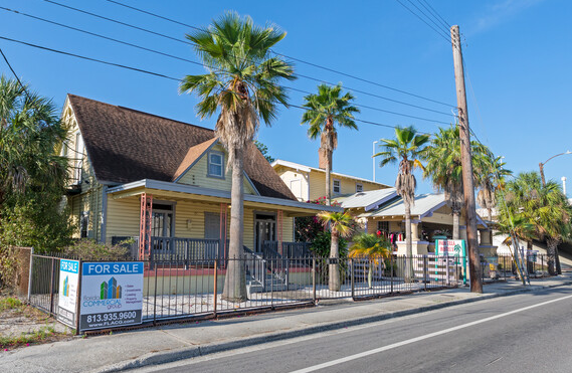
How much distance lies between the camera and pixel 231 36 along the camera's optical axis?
1349 centimetres

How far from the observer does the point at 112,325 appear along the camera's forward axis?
8356 millimetres

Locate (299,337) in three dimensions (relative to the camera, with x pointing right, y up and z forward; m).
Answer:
(0.27, -3.13, 8.68)

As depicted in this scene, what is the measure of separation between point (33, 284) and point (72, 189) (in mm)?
7949

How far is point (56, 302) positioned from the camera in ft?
31.6

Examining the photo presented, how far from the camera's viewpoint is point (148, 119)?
21.4 metres

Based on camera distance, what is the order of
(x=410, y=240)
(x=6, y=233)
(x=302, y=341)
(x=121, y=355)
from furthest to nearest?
(x=410, y=240), (x=6, y=233), (x=302, y=341), (x=121, y=355)

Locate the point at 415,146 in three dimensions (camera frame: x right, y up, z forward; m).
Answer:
(6.73, 2.08, 21.75)

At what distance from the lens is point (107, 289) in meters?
8.33

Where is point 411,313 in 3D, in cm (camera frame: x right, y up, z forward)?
(360, -363, 1191)

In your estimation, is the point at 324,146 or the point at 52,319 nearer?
the point at 52,319

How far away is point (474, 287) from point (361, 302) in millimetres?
5992

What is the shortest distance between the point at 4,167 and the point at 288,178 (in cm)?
2166

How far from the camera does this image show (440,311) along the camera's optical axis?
12.4m

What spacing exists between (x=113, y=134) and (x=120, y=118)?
162 cm

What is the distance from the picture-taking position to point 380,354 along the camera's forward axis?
692 centimetres

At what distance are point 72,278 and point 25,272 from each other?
4.73m

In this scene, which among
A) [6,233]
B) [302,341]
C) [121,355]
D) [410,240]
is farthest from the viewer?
[410,240]

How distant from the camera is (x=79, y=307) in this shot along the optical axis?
8.00m

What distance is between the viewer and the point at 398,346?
752cm

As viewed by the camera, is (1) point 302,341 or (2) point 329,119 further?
(2) point 329,119

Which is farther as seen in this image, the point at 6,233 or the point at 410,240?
the point at 410,240

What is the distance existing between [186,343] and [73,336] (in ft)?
7.51
